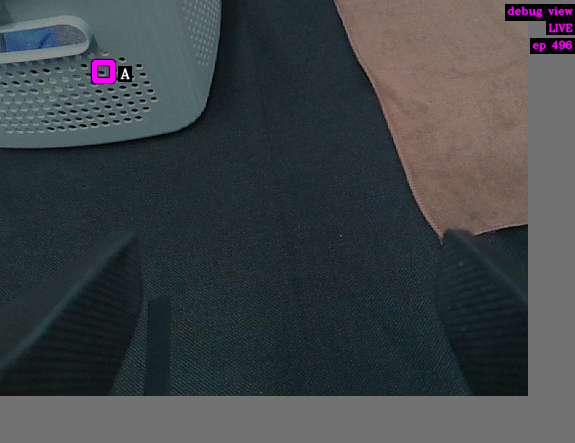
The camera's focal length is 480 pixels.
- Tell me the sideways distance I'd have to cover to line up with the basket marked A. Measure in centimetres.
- left 14.9 cm
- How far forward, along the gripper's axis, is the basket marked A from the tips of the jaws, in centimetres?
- 30.1 cm
